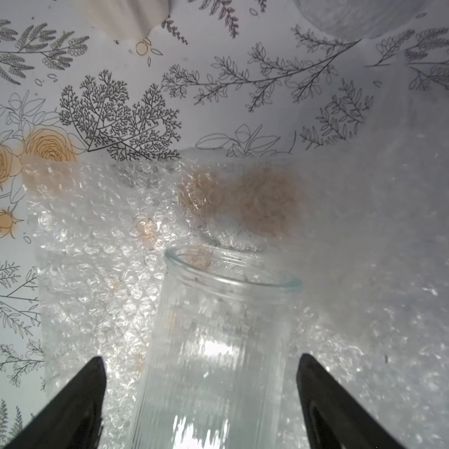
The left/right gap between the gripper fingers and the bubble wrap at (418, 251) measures 126 millimeters to the right.
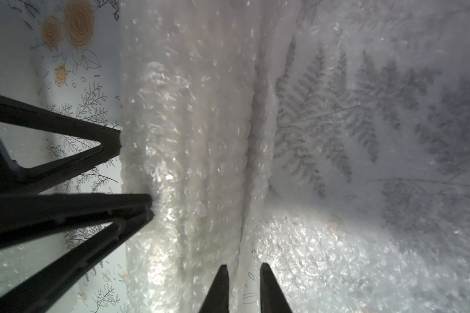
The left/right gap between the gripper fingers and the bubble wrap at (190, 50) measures 24 millimeters to the left.
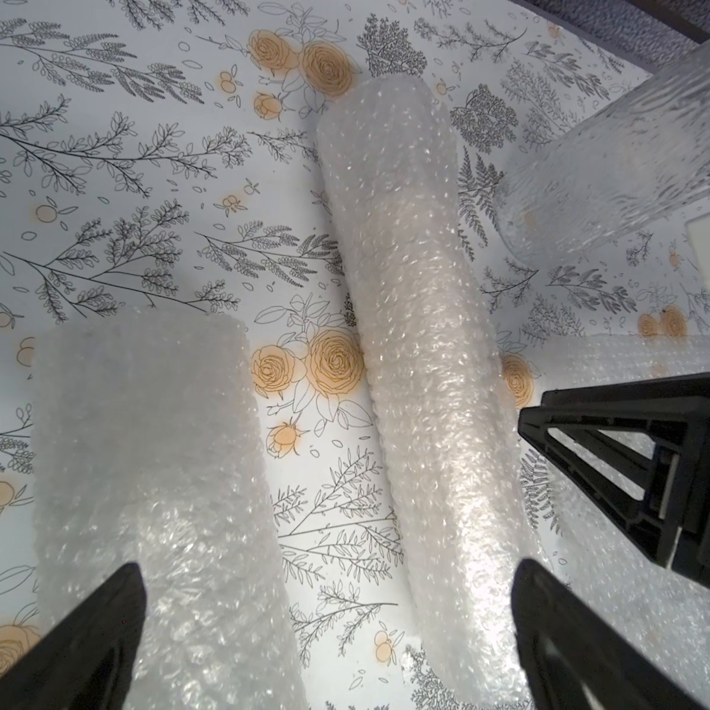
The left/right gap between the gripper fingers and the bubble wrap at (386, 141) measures 34 millimeters to the right.
